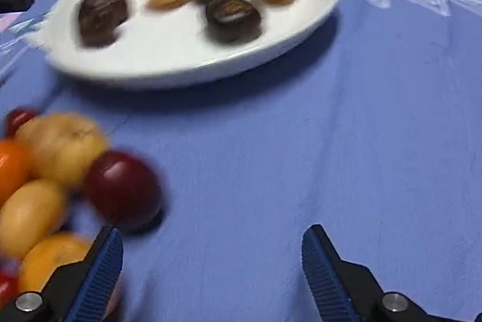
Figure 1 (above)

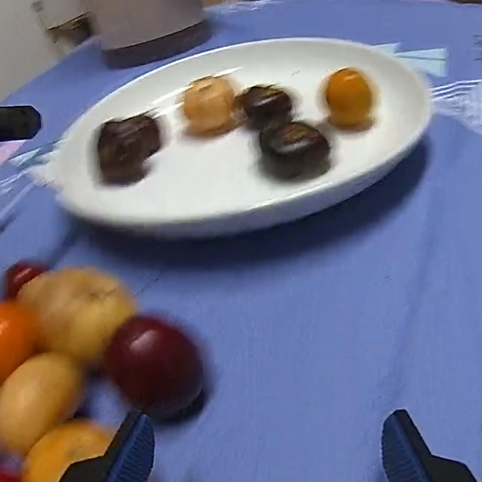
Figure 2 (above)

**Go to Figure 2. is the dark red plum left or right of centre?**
left

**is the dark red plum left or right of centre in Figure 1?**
left

